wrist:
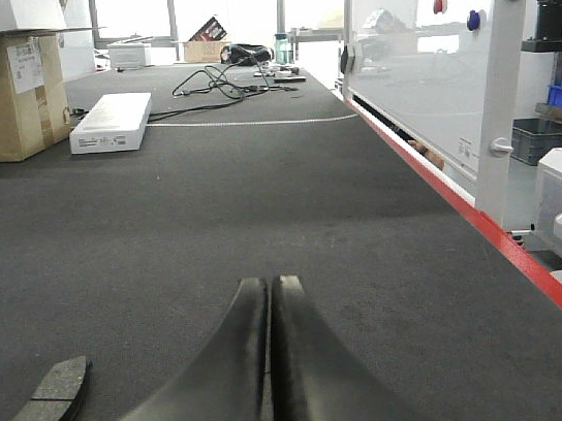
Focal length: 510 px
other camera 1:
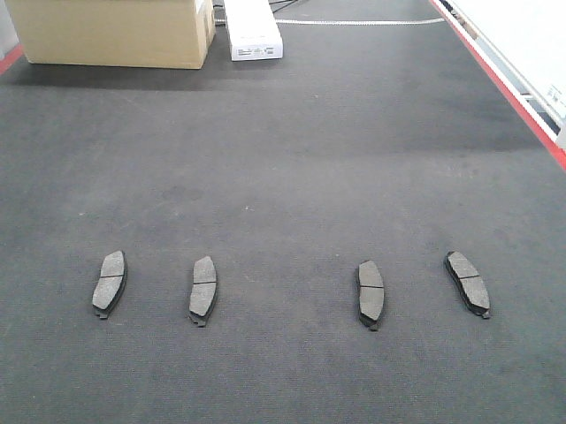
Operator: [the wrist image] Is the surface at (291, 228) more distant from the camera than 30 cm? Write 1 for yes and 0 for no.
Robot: 1
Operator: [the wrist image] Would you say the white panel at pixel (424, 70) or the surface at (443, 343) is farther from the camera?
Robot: the white panel at pixel (424, 70)
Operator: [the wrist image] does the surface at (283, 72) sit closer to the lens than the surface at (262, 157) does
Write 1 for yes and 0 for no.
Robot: 0
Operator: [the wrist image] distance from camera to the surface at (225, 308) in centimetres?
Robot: roughly 50.3 cm
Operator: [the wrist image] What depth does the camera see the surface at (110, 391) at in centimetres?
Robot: roughly 39.7 cm
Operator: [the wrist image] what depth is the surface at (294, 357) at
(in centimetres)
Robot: roughly 8.4 cm
